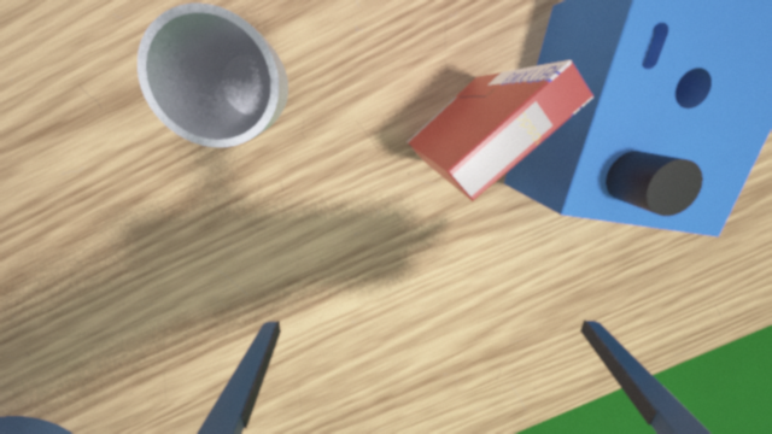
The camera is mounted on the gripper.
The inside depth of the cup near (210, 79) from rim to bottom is 6.1 centimeters.
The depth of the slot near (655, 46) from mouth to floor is 0.7 centimeters.
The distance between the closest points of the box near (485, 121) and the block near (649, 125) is 2.2 centimeters.
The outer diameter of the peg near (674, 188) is 2.4 centimeters.
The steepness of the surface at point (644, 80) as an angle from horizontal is 0°.
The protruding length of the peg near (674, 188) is 2.4 centimeters.
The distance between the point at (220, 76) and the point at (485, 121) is 14.1 centimeters.
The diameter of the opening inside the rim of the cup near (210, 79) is 4.5 centimeters.
